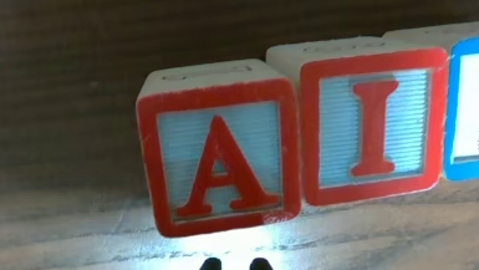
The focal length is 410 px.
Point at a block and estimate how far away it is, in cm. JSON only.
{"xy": [217, 107], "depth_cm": 7.4}
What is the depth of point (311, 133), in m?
0.078
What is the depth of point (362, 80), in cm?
7.6
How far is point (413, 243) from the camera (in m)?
0.127
